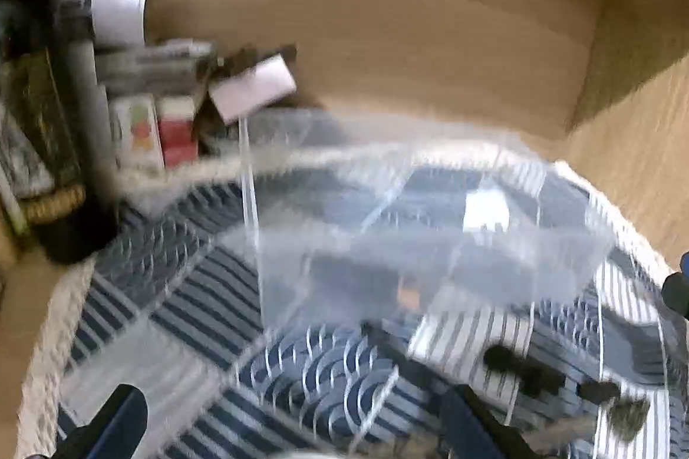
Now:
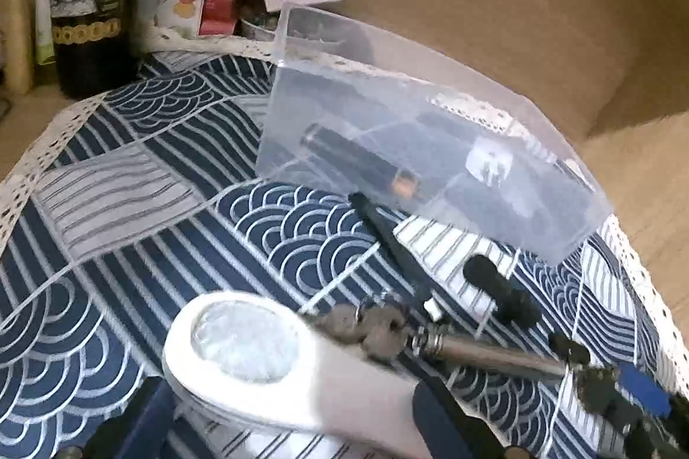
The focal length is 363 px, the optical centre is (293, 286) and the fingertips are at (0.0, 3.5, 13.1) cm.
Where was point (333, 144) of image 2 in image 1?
[331, 269]
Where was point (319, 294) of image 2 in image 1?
[354, 442]
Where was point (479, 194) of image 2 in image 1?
[483, 260]
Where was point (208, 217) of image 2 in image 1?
[233, 394]
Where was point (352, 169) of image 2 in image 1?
[355, 291]
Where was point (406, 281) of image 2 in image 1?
[432, 395]
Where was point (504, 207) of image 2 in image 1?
[510, 263]
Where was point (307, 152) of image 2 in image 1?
[307, 283]
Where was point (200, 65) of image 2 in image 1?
[177, 202]
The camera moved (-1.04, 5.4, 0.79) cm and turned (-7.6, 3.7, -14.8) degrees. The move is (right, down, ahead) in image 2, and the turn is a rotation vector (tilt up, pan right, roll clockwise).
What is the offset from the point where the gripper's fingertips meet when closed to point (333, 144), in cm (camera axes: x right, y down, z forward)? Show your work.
Same point in image 1: (331, 269)
Lens distortion: too large to triangulate
Estimated depth ≈ 17.5 cm
Right of the camera ≈ 2.1 cm
Down from the camera ≈ -7.3 cm
From the fingertips = (right, down, depth) − fingertips = (2.1, -7.3, 17.5) − (0.0, 3.5, 13.1) = (2.1, -10.8, 4.4) cm
Would the fingertips close on that exact spot? no
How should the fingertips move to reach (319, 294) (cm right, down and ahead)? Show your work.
Same point in image 1: (354, 442)
Lens distortion: too large to triangulate
Estimated depth ≈ 16.6 cm
Right of the camera = (x − centre x) × depth / focal length = (319 − 293) × 16.6 / 363 = 1.2 cm
Down from the camera = (y − centre y) × depth / focal length = (294 − 286) × 16.6 / 363 = 0.4 cm
From the fingertips = (right, down, depth) − fingertips = (1.2, 0.4, 16.6) − (0.0, 3.5, 13.1) = (1.2, -3.1, 3.5) cm
Would the fingertips close on that exact spot? no
